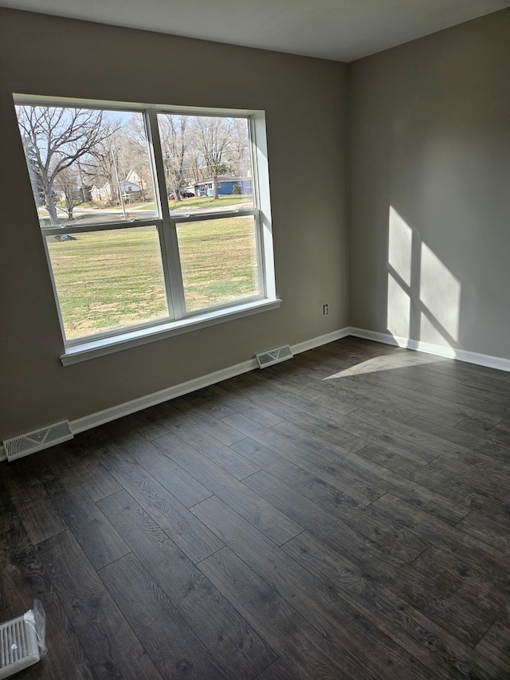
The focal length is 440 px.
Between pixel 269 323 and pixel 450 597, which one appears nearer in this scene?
pixel 450 597

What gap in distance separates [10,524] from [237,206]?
2873 millimetres

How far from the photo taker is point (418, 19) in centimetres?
313

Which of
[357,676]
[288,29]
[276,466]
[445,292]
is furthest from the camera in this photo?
[445,292]

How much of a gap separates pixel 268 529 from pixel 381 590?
56 centimetres

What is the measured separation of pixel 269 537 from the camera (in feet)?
6.64

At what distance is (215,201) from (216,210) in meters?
0.07

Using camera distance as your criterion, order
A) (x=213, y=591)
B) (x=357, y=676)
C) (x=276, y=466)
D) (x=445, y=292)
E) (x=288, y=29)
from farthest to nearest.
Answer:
(x=445, y=292)
(x=288, y=29)
(x=276, y=466)
(x=213, y=591)
(x=357, y=676)

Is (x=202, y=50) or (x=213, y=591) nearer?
(x=213, y=591)

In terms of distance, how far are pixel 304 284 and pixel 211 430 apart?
1.92 meters

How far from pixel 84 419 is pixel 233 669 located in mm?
2097

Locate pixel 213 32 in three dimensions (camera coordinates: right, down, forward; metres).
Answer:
(-0.28, -2.13, 3.05)

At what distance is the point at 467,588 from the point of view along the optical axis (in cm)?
169

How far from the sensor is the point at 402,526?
203 centimetres

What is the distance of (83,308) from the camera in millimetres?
3145

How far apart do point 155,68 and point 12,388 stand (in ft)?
7.71

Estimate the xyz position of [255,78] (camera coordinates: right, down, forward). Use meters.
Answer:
(0.00, -2.10, 3.55)

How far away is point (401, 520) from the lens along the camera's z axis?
2.07 meters

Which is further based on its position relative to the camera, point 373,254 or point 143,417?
point 373,254

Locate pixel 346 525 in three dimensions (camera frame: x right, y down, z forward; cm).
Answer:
(43, 87, 206)

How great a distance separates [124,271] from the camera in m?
3.28

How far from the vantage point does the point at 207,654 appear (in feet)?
5.00

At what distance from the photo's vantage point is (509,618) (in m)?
1.57
